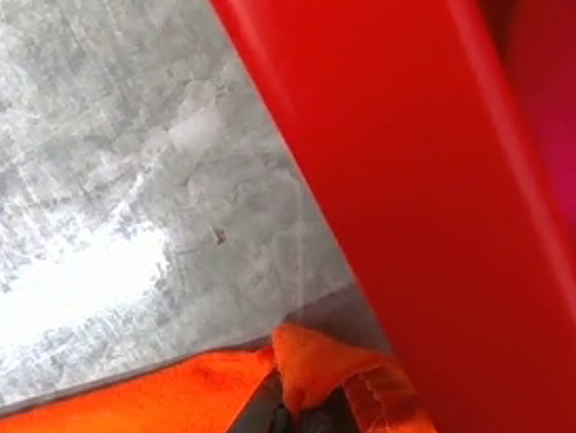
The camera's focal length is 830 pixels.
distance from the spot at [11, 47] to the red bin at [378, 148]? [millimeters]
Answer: ~90 millimeters
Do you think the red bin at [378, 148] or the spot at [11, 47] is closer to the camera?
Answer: Going with the red bin at [378, 148].
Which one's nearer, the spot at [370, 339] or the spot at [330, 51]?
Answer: The spot at [330, 51] sits closer.
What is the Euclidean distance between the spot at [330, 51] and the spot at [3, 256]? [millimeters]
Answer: Estimated: 104 millimeters.
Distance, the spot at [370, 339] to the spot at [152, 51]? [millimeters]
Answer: My estimate is 60 millimeters.
